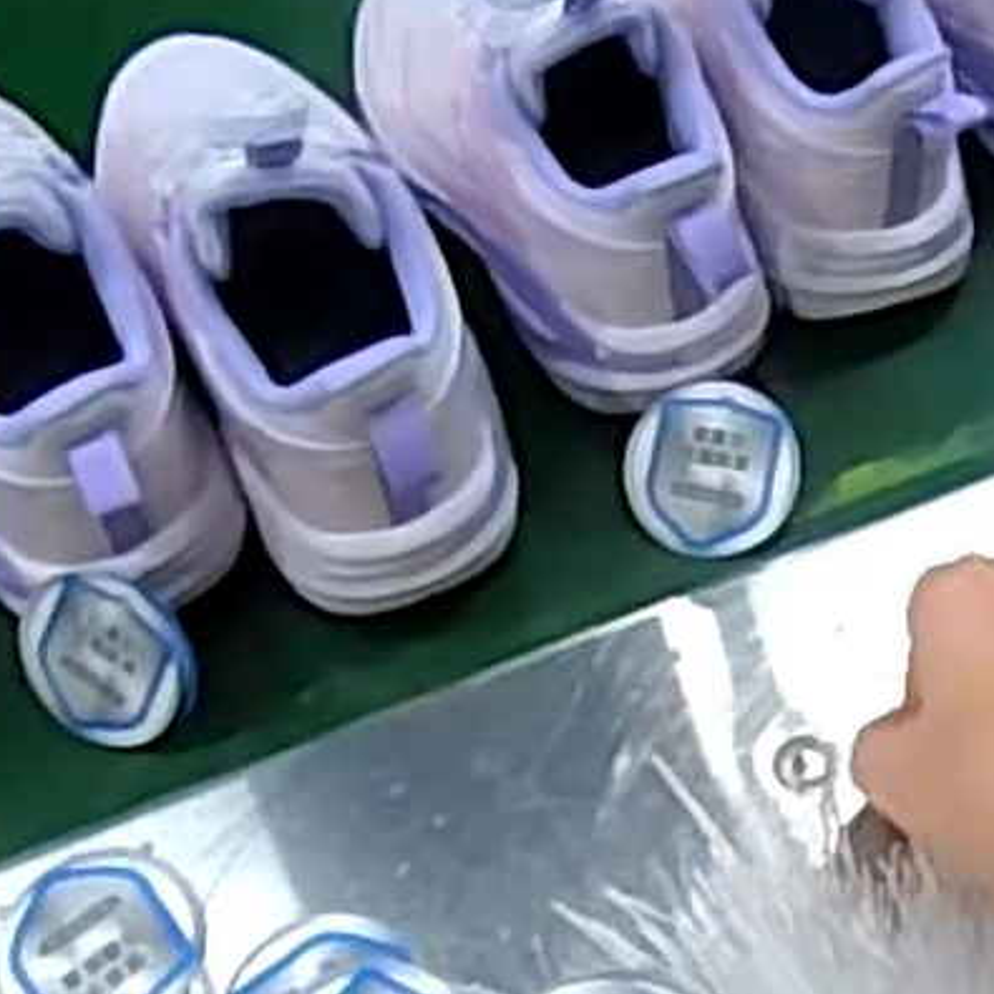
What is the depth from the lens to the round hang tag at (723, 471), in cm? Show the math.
Edges: (621, 471), (803, 471)
Actual size parallel to the image plane ~ 5.2 cm
Size in pixels = 803 - 621 = 182 px
Focal length ~ 1980 px
Distance = focal length * actual size / size in pixels = 1980 * 5.2 / 182 = 56.6 cm
